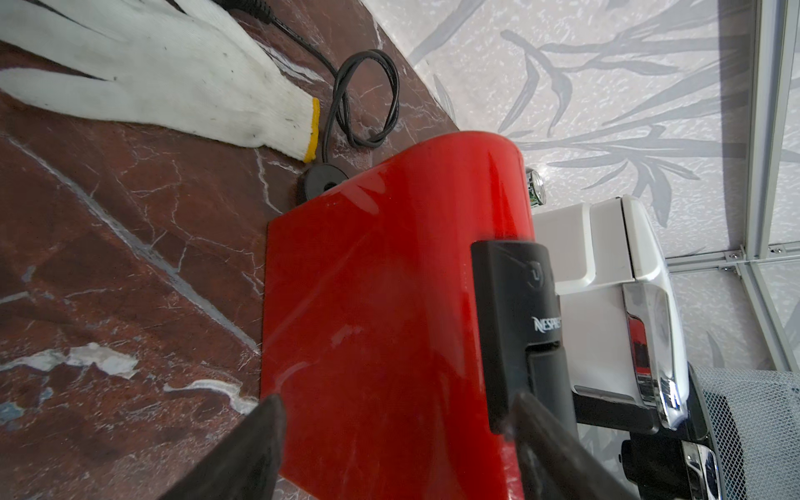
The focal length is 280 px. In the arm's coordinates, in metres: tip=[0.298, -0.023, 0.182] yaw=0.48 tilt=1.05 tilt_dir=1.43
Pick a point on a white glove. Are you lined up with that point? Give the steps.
White glove: pixel (187, 75)
Spot straight below the gripper: (237, 374)
Offset right in the picture ≈ -0.072 m
Offset up in the picture ≈ 0.206 m
Picture right, in the arm's axes = (cos(yaw), sin(yaw)) = (cos(0.48), sin(0.48)) = (0.887, 0.462)
Picture up, in the arm's axes = (-sin(yaw), cos(yaw)) = (-0.462, 0.887)
Move = offset right × picture right + offset up × picture up = -0.072 × (0.887, 0.462) + 0.206 × (-0.462, 0.887) = (-0.159, 0.149) m
Target = tip + move = (0.298, -0.023) + (-0.159, 0.149) = (0.139, 0.126) m
Length of the move = √((-0.159)² + 0.149²) = 0.218 m
Lined up (within 0.02 m)? 0.218 ≥ 0.02, so no
